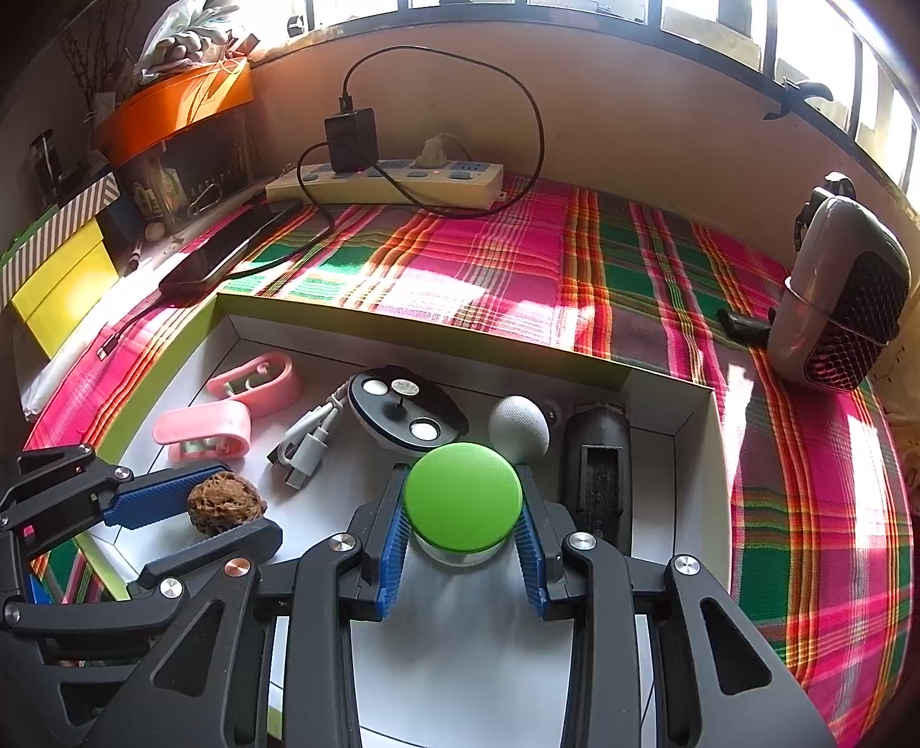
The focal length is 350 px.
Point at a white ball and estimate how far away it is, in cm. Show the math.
Pixel: (518, 432)
Endpoints: (489, 437), (546, 421)
Apparent size = √((546 − 489)² + (437 − 421)²) = 59 px
Physical size ≈ 2.1 cm
Depth = focal length × physical size / apparent size = 350 × 2.1 / 59 = 12.5 cm
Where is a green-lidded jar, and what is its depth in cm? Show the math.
Pixel: (461, 494)
Endpoints: (412, 528), (517, 477)
Apparent size = √((517 − 412)² + (528 − 477)²) = 117 px
Physical size ≈ 3.2 cm
Depth = focal length × physical size / apparent size = 350 × 3.2 / 117 = 9.6 cm
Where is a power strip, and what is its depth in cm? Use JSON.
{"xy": [461, 183], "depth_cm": 26.8}
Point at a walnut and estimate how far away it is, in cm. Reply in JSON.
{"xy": [222, 502], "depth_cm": 9.6}
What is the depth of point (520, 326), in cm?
18.2
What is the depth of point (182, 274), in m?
0.22
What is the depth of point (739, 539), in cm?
10.7
